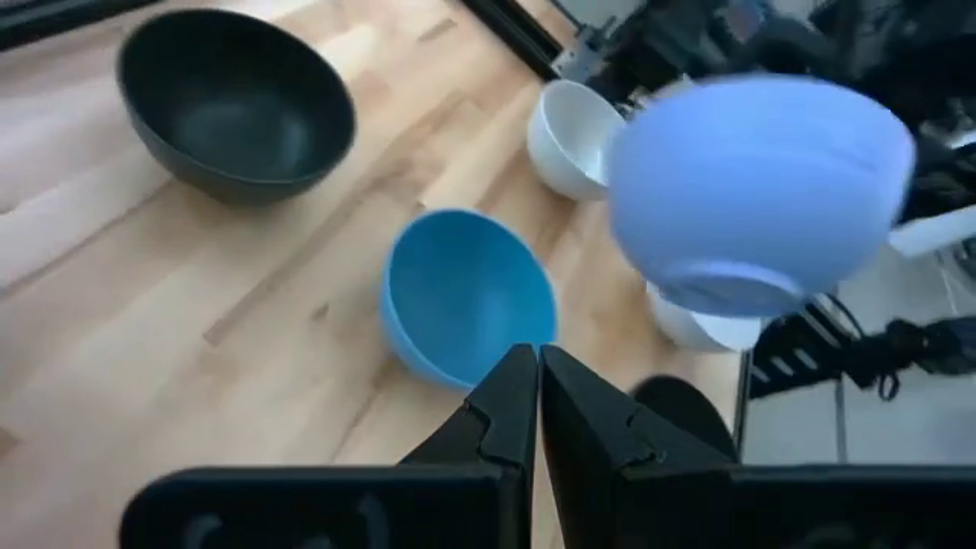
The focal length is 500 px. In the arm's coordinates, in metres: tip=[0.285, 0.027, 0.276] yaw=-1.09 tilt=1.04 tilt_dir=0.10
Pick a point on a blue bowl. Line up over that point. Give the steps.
Blue bowl: at (464, 298)
Spot straight below the gripper: (270, 517)
Error right in the picture: about 0.113 m
Error up in the picture: about 0.177 m
Picture right, in the arm's axes = (cos(yaw), sin(yaw)) = (cos(-1.09), sin(-1.09)) = (0.462, -0.887)
Picture up, in the arm's axes = (-sin(yaw), cos(yaw)) = (0.887, 0.462)
Move = error right * picture right + error up * picture up = 0.113 * (0.462, -0.887) + 0.177 * (0.887, 0.462) = (0.209, -0.018) m
Goal = tip + move = (0.285, 0.027) + (0.209, -0.018) = (0.494, 0.009) m
Length of the move = sqrt(0.209^2 + (-0.018)^2) = 0.210 m
Lined up before moving (within 0.02 m)? 0.210 >= 0.02, so no
